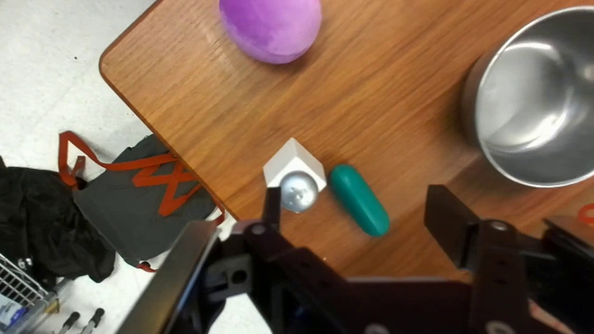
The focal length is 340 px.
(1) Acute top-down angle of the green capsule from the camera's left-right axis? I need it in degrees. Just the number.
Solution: 51
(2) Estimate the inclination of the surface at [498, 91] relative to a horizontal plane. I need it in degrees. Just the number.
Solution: 3
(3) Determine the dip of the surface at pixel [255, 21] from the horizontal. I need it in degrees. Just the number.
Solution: 17
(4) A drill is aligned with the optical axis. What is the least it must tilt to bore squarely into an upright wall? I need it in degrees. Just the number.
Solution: 76
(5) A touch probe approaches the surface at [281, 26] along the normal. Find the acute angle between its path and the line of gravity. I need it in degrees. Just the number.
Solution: 14
